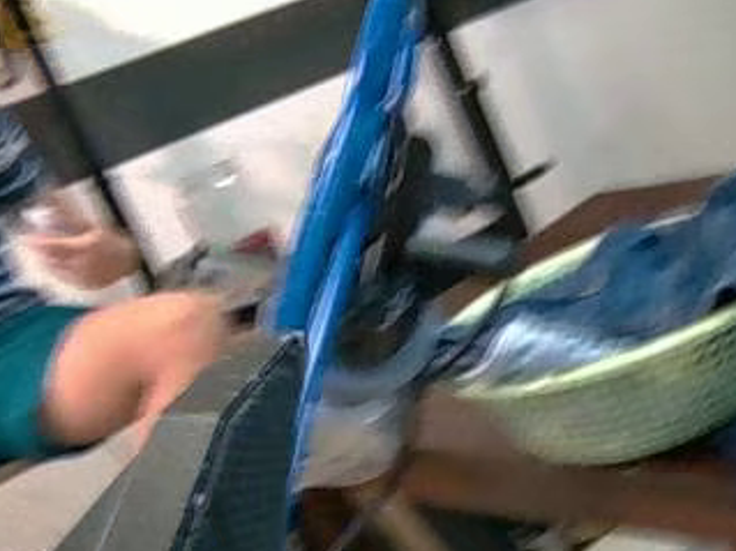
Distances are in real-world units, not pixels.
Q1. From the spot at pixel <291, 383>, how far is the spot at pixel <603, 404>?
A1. 46.0 centimetres.

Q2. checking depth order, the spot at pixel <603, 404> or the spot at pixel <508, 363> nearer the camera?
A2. The spot at pixel <603, 404>.

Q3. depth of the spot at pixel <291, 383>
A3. 10.5 centimetres.

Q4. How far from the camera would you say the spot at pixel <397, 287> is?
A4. 36.7 centimetres.

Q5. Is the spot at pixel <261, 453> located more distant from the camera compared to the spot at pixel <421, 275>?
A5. Nope.

